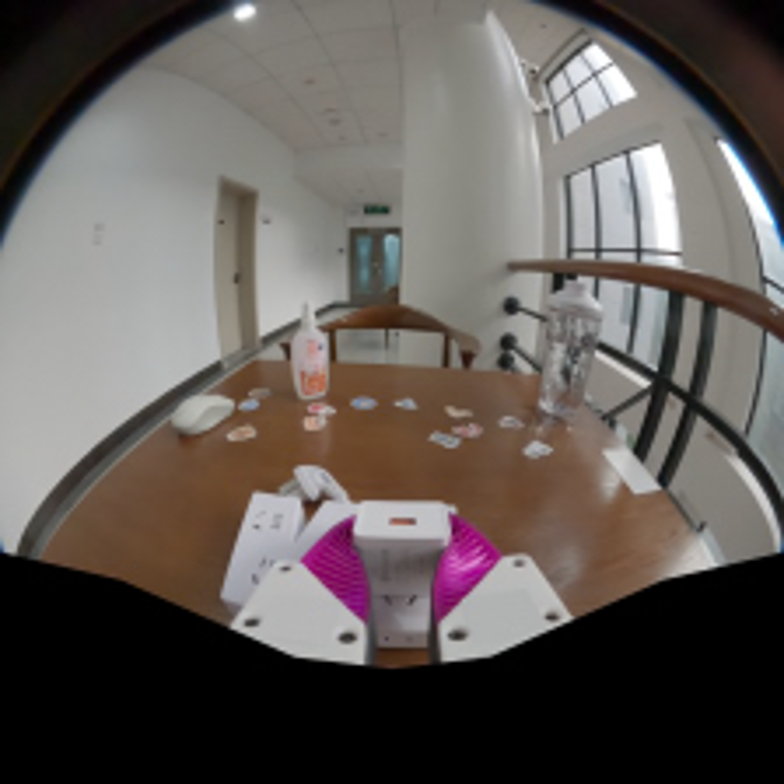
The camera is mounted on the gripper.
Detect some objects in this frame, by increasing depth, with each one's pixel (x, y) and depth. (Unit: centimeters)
white box: [512, 603]; 6.9 cm
white box: [292, 610]; 6.9 cm
white box: [400, 544]; 11.7 cm
white box: [271, 526]; 18.9 cm
white paper card: [628, 467]; 29.4 cm
clear plastic water bottle: [575, 316]; 34.6 cm
white computer mouse: [197, 414]; 34.8 cm
small sticker: [246, 432]; 37.0 cm
white glue bottle: [309, 348]; 43.5 cm
brown wooden chair: [372, 316]; 114.1 cm

